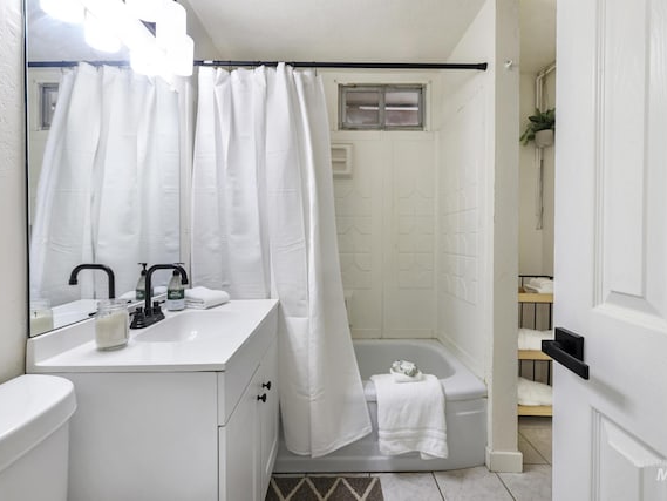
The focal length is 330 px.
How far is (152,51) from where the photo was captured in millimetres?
1413

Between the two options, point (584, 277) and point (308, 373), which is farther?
point (308, 373)

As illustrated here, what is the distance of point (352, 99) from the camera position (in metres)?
2.64

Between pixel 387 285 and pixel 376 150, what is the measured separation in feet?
3.46

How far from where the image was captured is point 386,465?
173 centimetres

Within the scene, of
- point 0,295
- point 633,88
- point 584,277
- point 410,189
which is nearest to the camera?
point 633,88

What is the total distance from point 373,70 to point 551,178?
1604mm

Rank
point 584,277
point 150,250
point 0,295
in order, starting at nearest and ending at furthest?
point 584,277 < point 0,295 < point 150,250

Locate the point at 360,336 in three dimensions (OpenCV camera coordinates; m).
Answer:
(0.22, 0.67, 2.62)

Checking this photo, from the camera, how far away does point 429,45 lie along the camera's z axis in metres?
2.23

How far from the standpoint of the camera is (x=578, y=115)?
65 cm

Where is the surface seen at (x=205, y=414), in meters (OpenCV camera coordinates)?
(-0.33, 0.43, 0.89)

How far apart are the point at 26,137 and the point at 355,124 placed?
2.10 m

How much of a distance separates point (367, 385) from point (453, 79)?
206cm

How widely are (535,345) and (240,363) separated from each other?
1.98 metres

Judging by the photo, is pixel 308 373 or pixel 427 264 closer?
pixel 308 373

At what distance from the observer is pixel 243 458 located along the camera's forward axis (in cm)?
109

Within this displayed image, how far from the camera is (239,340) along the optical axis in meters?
1.08

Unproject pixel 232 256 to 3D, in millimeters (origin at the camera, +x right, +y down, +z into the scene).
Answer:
(-545, 32, 1829)

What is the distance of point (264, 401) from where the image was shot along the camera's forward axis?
138 centimetres

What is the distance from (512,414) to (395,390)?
25.1 inches

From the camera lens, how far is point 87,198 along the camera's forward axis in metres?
1.17

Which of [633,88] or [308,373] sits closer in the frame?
[633,88]
